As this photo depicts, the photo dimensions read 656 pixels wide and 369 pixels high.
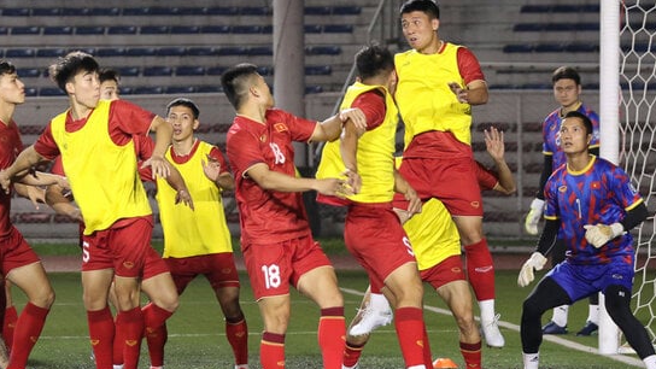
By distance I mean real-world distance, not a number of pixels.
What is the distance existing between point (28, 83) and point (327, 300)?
1381 inches

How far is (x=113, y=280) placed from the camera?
1431 cm

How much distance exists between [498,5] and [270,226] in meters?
36.1

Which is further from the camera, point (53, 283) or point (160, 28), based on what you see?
point (160, 28)

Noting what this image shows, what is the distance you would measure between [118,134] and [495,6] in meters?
35.2

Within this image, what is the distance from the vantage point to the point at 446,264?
15471 millimetres

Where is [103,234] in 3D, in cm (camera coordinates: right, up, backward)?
(-117, -26, -1379)

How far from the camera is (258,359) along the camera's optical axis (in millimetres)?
17865

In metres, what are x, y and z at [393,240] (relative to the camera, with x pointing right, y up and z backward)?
(0.34, -0.29, -13.61)

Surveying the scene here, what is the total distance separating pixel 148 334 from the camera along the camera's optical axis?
15816 millimetres

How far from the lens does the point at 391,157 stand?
14.3m

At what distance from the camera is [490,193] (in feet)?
133

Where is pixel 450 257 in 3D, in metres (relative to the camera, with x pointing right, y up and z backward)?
(0.72, -0.43, -15.53)

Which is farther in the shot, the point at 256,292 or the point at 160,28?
the point at 160,28

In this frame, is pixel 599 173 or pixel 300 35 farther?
pixel 300 35

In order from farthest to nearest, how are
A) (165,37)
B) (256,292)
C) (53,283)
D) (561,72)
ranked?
1. (165,37)
2. (53,283)
3. (561,72)
4. (256,292)

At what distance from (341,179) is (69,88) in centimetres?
234

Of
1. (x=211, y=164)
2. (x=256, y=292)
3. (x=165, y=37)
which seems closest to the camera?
(x=256, y=292)

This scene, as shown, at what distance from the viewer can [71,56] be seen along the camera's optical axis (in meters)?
14.2

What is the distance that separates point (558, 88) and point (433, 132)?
12.6 feet

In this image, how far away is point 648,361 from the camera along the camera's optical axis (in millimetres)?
14975

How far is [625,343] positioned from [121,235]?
19.8 ft

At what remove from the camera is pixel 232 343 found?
16116 mm
